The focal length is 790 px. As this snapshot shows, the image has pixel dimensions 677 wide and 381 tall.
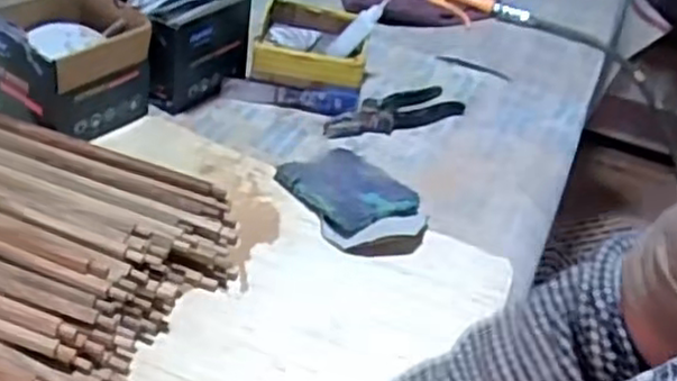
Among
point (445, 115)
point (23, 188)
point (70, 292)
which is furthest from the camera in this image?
point (445, 115)

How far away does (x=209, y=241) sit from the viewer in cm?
68.0

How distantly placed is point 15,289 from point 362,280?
29.4 centimetres

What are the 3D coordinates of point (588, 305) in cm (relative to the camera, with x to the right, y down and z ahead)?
(10.5, 4.8, 34.2)

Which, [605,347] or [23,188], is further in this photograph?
[23,188]

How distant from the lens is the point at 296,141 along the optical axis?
0.874 m

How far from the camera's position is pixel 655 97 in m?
1.966

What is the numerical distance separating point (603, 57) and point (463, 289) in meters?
0.557

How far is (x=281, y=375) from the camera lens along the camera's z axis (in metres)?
0.618

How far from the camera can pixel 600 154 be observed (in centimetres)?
211.8

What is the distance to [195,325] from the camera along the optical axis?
0.649 metres

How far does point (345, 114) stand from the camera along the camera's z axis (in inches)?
35.85

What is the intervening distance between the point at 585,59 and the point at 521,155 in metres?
0.300

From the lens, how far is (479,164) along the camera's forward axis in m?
0.883

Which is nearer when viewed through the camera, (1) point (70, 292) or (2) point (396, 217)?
(1) point (70, 292)

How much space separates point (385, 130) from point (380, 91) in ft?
0.260

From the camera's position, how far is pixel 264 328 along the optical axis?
2.147 ft

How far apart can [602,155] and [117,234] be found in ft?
5.646

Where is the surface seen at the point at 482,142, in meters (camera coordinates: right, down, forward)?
(0.165, -0.056, 0.918)

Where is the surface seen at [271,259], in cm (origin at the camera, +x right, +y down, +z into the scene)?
(-6.3, 6.3, 72.2)

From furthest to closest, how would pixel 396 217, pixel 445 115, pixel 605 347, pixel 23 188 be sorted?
pixel 445 115
pixel 396 217
pixel 23 188
pixel 605 347

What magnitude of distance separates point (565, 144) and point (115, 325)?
1.890 feet

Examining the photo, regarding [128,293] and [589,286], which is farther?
[128,293]
